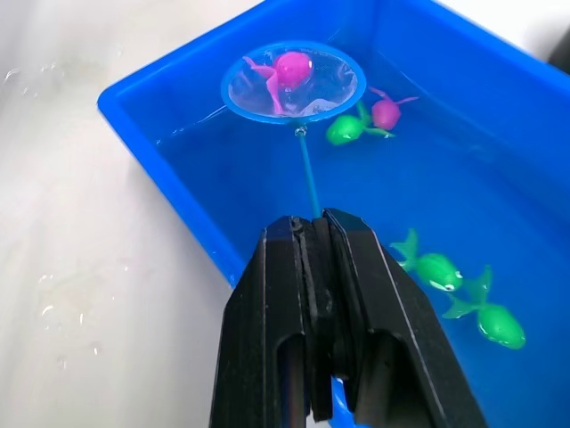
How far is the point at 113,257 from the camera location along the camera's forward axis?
22.7 cm

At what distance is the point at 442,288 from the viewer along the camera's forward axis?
17.3 cm

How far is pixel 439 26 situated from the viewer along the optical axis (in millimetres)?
205

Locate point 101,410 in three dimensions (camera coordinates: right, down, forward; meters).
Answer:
(-0.099, 0.107, 0.185)

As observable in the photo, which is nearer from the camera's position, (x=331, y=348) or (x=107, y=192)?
(x=331, y=348)

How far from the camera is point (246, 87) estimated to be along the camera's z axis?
0.599ft

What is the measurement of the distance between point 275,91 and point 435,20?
0.368 ft

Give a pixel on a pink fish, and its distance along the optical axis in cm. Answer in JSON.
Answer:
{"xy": [291, 67], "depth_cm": 18.0}

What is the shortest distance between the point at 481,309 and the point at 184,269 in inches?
6.53

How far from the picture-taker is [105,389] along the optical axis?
0.622ft

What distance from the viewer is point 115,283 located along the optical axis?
218mm

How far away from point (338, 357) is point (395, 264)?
2.0 centimetres

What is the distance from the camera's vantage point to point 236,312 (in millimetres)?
61

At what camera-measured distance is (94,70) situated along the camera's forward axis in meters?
0.322

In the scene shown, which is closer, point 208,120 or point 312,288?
point 312,288

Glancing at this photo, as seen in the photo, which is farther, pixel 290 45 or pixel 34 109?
pixel 34 109

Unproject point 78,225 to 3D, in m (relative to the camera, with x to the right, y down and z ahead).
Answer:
(-0.144, 0.010, 0.240)

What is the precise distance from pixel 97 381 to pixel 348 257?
192 millimetres
